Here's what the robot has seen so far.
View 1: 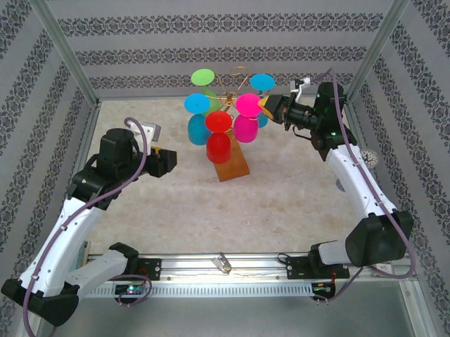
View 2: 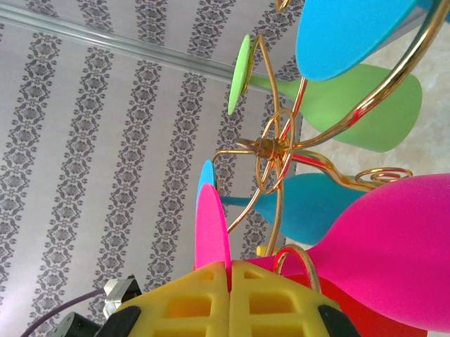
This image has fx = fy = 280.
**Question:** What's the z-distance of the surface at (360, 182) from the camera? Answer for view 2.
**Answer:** The surface at (360, 182) sits about 223 millimetres away.

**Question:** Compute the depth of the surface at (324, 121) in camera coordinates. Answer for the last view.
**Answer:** Roughly 269 millimetres from the viewpoint.

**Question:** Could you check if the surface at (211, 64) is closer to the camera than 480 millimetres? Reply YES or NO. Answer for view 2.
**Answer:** NO

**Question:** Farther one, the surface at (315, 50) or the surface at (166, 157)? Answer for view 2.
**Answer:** Farther: the surface at (166, 157)

